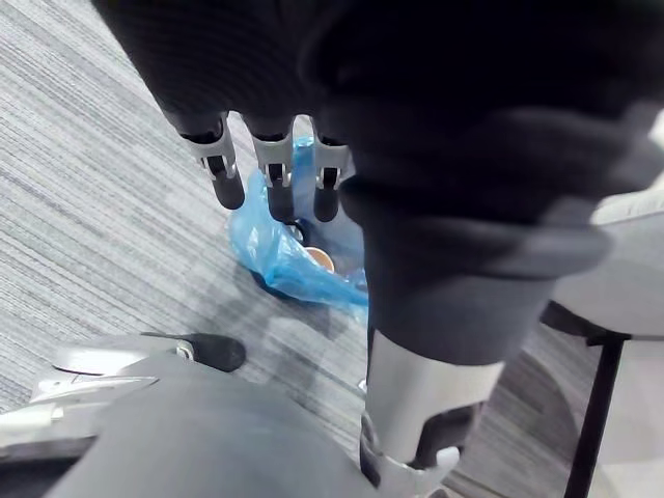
Depth-wise, of the surface at column 214, row 482 and the surface at column 292, row 311, the nearer is the surface at column 214, row 482.
Depth-wise, of the surface at column 102, row 247 and the surface at column 299, row 385, the nearer is the surface at column 102, row 247.
The camera depth at the surface at column 228, row 248 is 58.6 centimeters.
